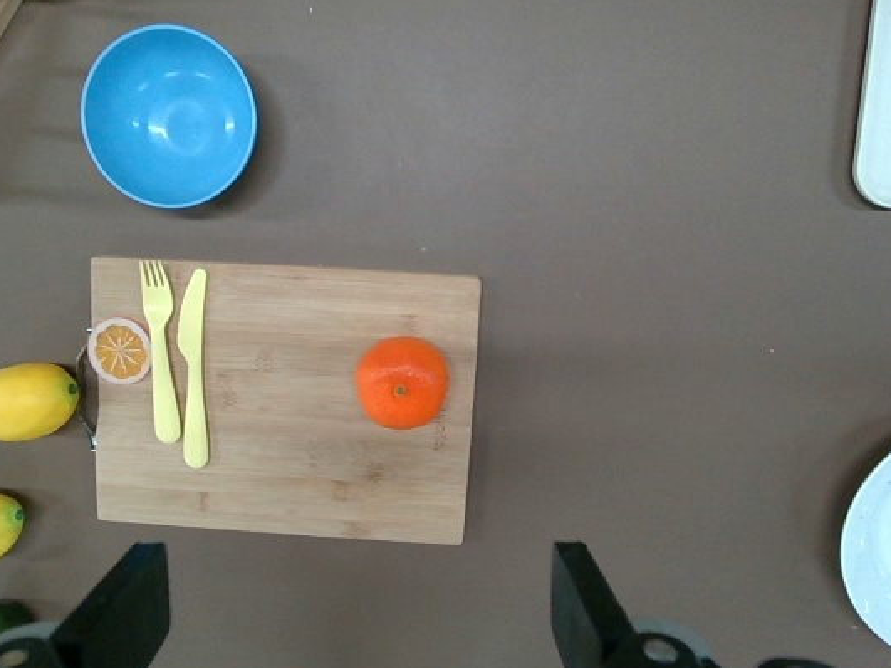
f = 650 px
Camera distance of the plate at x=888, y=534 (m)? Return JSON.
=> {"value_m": 0.559}
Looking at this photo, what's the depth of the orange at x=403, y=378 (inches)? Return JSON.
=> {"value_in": 19.4}
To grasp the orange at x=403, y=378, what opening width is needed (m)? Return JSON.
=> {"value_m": 0.071}
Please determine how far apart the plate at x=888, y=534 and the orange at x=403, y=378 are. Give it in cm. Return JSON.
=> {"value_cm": 44.9}
